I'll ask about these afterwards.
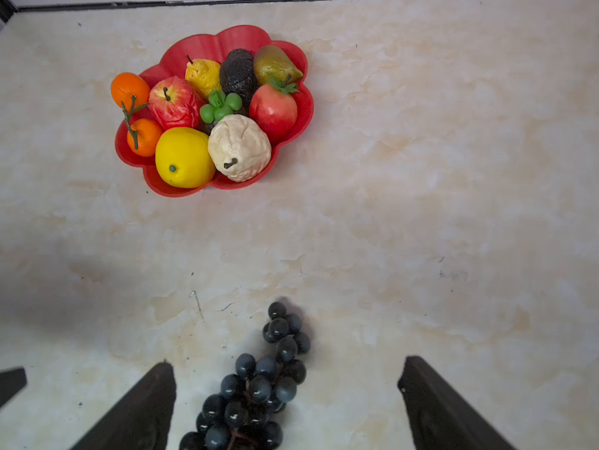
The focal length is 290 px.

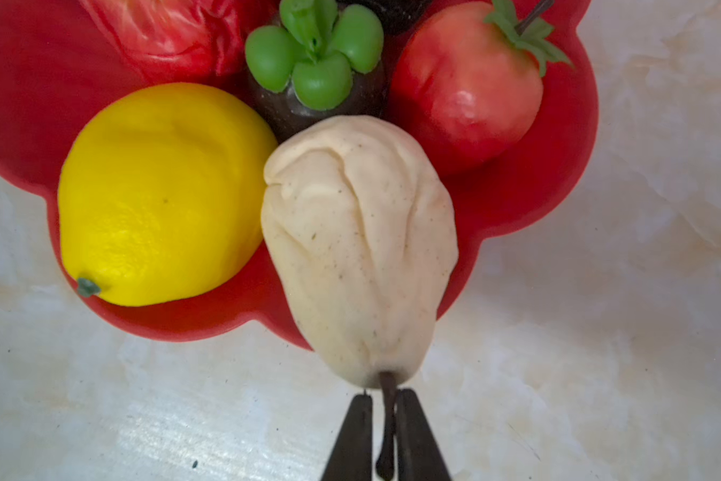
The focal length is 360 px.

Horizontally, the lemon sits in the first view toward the left.
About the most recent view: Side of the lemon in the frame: left.
